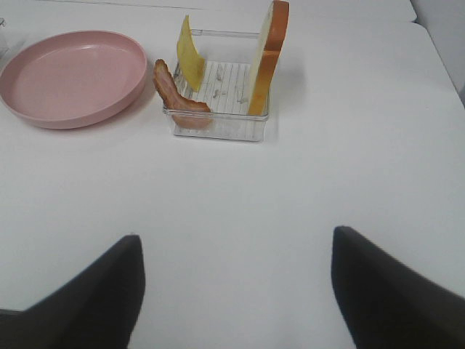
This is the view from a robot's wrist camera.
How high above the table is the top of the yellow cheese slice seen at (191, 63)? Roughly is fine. Roughly 6 cm.
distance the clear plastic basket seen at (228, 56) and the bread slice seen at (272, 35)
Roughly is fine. Roughly 18 cm.
